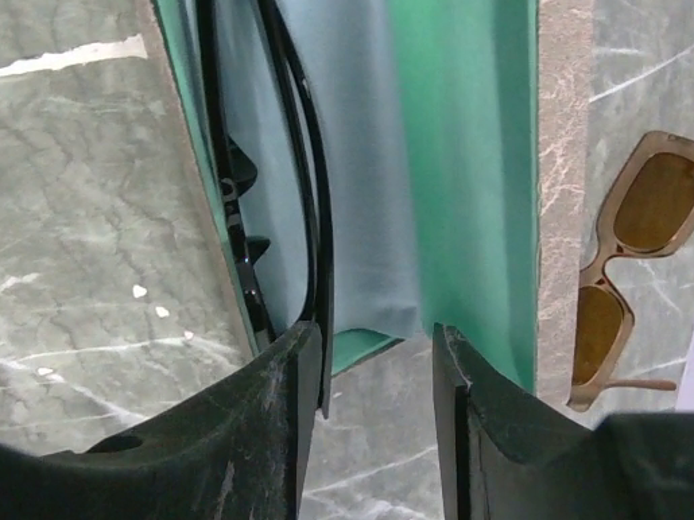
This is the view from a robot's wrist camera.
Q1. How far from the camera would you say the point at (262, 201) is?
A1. 17.9 centimeters

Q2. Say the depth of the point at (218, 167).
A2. 16.2 centimeters

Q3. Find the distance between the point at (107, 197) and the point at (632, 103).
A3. 23.5 centimeters

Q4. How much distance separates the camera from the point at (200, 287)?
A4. 19.7 centimeters

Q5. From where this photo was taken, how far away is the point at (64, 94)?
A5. 15.7 centimeters

